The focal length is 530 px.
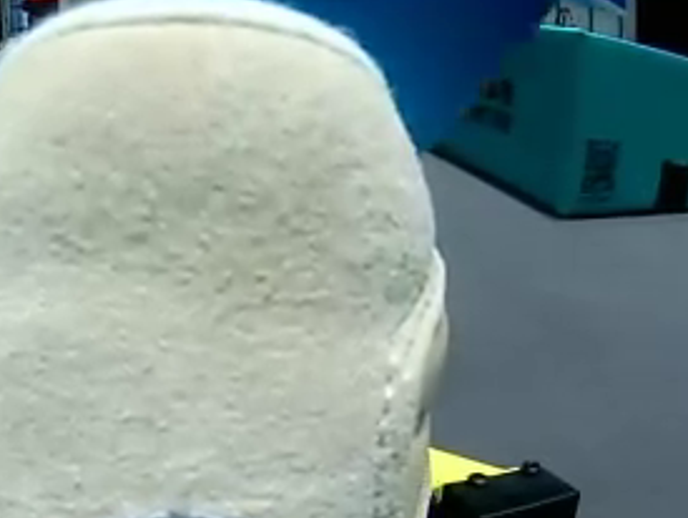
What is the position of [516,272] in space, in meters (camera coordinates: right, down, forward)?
(0.100, 0.008, 0.297)

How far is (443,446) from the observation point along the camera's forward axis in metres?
0.167

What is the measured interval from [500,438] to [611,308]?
0.446 ft

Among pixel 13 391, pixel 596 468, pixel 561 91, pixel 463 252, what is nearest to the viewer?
pixel 13 391

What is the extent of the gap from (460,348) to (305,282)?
0.182m

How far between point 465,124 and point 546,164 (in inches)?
5.04

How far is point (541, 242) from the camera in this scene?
34.6cm

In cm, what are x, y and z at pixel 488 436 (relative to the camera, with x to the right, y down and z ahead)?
(5.3, 5.9, 17.3)

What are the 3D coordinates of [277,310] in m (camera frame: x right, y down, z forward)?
(-0.007, 0.005, 0.053)

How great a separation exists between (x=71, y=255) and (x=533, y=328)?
23.0cm

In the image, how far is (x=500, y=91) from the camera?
0.447 meters

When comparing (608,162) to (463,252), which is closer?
(463,252)

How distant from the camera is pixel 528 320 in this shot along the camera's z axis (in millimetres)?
250

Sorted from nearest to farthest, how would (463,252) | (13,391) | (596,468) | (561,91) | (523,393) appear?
(13,391) → (596,468) → (523,393) → (463,252) → (561,91)

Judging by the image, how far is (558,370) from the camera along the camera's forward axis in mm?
210

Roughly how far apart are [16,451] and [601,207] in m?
0.440

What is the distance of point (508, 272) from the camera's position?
0.981ft

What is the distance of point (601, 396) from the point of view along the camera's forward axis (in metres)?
0.195

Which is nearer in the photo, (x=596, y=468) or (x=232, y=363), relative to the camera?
(x=232, y=363)

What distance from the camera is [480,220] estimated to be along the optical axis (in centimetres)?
37.9

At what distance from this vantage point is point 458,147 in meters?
0.528
